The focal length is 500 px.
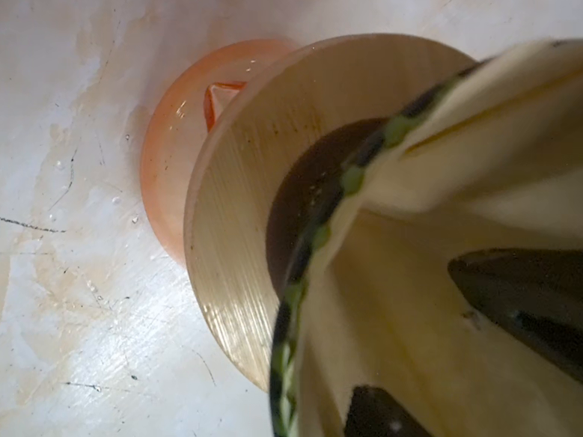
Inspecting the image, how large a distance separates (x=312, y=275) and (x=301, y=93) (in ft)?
0.20

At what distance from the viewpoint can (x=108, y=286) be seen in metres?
0.23

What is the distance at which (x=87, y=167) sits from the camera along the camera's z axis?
209 millimetres

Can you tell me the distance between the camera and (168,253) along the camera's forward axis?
0.23 m

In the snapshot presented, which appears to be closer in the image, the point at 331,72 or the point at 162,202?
the point at 331,72

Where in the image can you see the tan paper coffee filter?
[538, 177]

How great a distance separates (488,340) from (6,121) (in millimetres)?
181

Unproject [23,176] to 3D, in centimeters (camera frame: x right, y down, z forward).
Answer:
(-11.6, -1.6, 19.9)

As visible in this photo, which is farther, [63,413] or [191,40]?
[63,413]

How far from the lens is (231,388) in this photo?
0.875 ft

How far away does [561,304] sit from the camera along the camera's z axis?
11.2 cm

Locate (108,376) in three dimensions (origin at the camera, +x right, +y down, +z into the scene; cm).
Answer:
(-8.9, 7.2, 24.1)

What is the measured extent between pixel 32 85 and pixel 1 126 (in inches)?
0.86

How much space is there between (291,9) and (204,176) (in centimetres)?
12.4

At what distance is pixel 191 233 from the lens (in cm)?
13.0

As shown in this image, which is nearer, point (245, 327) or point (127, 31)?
point (245, 327)

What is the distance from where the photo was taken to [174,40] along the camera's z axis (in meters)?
0.21

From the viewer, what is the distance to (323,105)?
0.13 metres

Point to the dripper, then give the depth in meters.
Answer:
[235, 209], 0.132 meters
